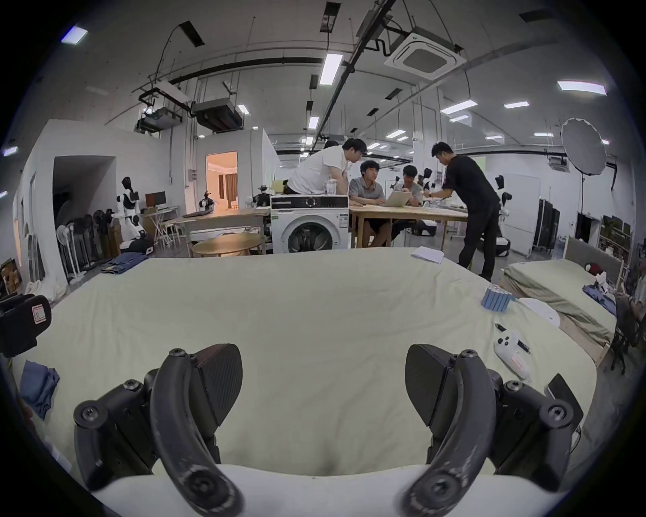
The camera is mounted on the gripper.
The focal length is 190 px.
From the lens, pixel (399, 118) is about 559 centimeters away.
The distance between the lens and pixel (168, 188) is 427 centimeters.
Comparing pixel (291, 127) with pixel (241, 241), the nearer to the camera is pixel (241, 241).
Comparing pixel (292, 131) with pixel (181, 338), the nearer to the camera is pixel (181, 338).
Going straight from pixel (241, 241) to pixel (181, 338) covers 148 centimeters.
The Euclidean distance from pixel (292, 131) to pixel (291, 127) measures 20 centimeters.
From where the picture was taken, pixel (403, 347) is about 34 centimeters away.
